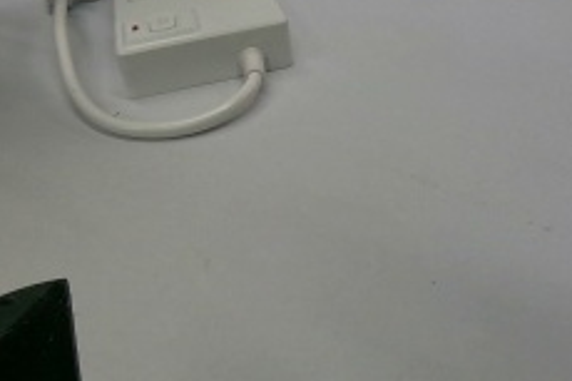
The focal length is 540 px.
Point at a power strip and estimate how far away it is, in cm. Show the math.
Location: (197, 13)
Endpoints: (114, 30), (286, 21)
Size in pixels = √((286 − 114)² + (30 − 21)²) = 172 px
Actual size ≈ 8.7 cm
Depth = focal length × actual size / size in pixels = 540 × 8.7 / 172 = 27.3 cm
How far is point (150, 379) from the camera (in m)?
0.160
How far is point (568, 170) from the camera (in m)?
0.204
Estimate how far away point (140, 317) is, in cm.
17.7
